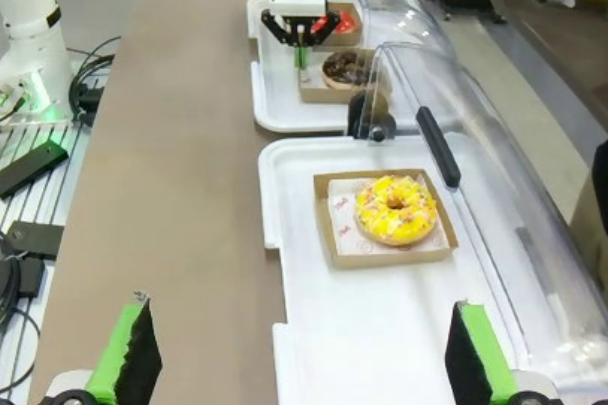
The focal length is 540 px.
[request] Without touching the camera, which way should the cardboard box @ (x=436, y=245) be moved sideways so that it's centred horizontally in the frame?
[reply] left
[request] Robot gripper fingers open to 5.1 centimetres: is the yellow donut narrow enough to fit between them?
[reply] No.
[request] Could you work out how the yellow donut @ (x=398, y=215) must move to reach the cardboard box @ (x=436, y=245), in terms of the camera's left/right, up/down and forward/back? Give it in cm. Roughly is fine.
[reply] right: 4, down: 3, back: 1
